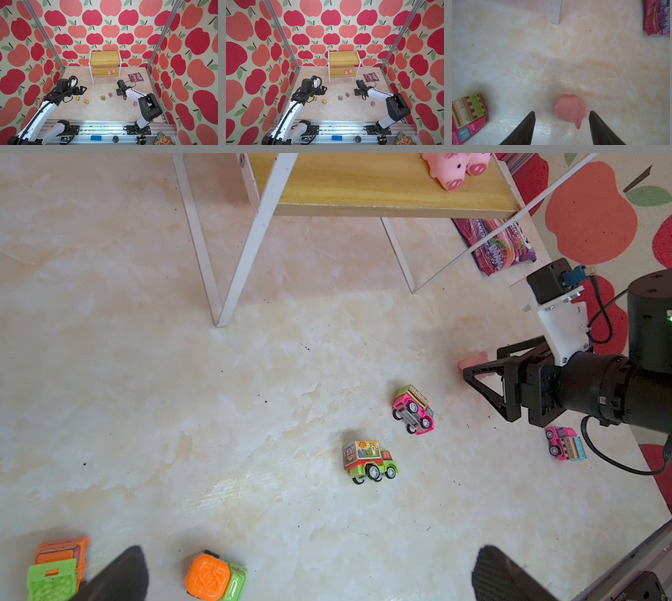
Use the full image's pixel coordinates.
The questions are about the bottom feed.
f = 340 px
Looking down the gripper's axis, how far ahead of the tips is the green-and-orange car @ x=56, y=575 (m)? About 0.078 m
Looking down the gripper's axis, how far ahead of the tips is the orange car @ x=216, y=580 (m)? About 0.095 m
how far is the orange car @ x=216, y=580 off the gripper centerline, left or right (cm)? Left 6.8 cm
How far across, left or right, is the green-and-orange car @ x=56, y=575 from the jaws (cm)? Left 16.2 cm
